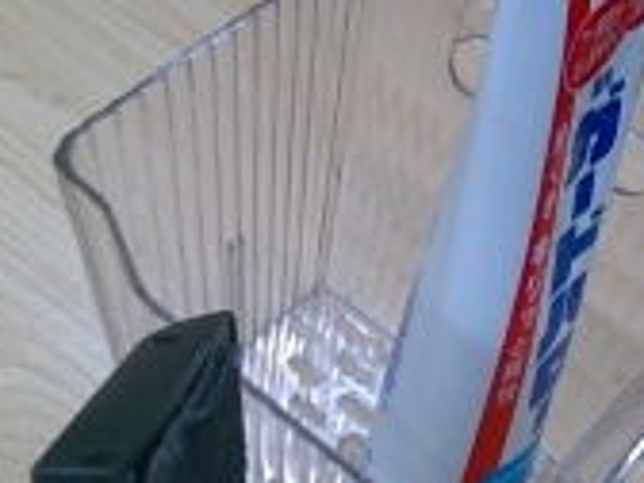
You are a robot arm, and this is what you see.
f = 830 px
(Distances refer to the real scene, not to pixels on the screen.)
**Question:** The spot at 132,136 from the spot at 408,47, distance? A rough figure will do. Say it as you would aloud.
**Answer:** Seven centimetres

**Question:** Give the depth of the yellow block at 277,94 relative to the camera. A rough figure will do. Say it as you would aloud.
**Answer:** Not in view

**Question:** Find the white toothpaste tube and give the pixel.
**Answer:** 538,208

